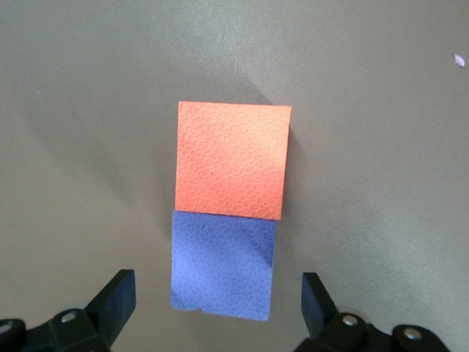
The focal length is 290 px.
Input: How broad is the loose purple block?
Output: 0.058m
